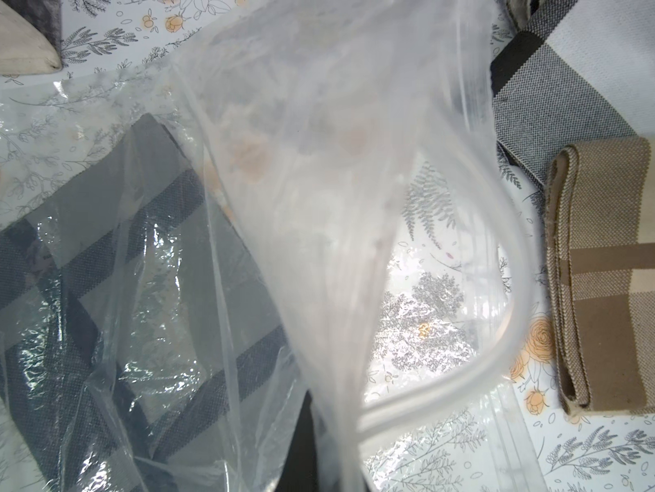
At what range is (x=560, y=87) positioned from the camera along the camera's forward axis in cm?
25.8

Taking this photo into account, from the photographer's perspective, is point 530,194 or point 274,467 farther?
point 530,194

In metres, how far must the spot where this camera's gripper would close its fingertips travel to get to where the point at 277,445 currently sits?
0.173

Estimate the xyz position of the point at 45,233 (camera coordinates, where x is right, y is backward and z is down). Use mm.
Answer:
(-267, -249, -11)

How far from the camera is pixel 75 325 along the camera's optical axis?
242mm

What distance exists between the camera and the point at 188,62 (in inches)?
10.89

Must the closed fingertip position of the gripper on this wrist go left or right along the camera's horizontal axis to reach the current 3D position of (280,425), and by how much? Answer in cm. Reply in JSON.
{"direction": "left", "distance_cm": 3.6}

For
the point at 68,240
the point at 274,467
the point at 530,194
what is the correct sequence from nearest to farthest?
the point at 274,467, the point at 68,240, the point at 530,194

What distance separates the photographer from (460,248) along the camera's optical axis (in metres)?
0.278

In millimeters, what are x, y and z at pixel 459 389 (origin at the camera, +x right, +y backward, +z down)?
(122, -264, 125)

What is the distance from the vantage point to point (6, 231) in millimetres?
247

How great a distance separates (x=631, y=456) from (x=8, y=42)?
0.684m

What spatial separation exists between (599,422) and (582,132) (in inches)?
9.95

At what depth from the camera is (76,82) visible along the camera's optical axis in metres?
0.267

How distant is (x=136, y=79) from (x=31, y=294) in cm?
21.7

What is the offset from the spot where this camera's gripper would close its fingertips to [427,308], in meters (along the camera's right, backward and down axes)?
(0.098, -0.173, 0.006)

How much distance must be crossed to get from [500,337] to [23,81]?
1.726ft

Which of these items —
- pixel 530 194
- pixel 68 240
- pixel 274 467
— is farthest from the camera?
pixel 530 194

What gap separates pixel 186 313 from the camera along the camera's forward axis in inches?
9.70

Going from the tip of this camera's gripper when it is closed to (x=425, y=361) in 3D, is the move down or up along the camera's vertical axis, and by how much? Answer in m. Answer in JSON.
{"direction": "down", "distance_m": 0.051}

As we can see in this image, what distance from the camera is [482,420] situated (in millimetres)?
263

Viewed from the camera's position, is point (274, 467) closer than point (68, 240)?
Yes

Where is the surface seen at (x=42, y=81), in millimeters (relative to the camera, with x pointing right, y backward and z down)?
(-287, -264, -154)

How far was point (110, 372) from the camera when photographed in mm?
235

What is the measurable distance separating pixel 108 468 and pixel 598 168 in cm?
48.1

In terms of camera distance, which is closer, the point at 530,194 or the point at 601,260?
the point at 601,260

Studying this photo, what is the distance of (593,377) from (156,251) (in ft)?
1.342
